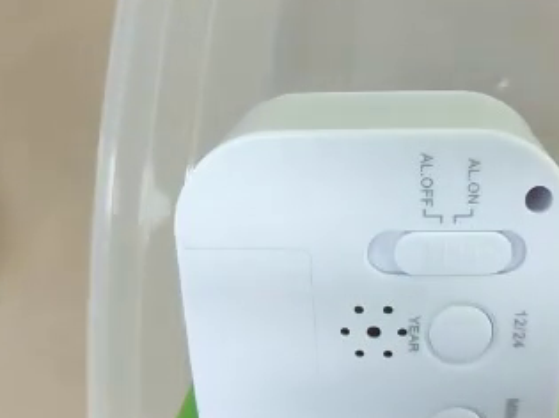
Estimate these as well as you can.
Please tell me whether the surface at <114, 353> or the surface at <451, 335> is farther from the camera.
The surface at <114, 353>.

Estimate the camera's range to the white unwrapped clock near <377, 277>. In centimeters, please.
9.6cm.

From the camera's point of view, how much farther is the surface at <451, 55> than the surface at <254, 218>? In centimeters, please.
14.1cm.

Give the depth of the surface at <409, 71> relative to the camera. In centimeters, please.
24.1cm.

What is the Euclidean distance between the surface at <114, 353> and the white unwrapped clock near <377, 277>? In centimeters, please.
10.2cm.

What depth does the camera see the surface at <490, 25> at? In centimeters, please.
23.3cm.

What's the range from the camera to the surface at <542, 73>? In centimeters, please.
22.9cm.

